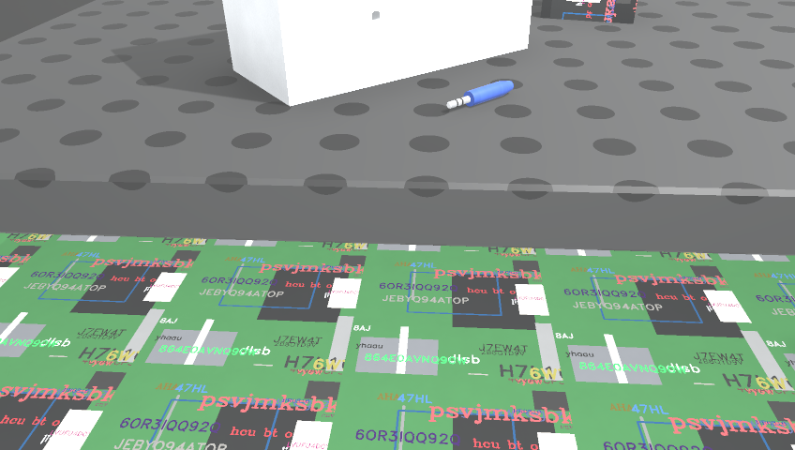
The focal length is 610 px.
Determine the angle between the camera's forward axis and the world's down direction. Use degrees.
~58 degrees
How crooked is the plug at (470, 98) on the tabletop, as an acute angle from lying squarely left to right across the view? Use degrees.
~39 degrees
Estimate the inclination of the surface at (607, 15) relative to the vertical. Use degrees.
~0 degrees
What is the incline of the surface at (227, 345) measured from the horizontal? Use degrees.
~0 degrees
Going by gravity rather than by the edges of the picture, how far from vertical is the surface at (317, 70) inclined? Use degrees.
~0 degrees
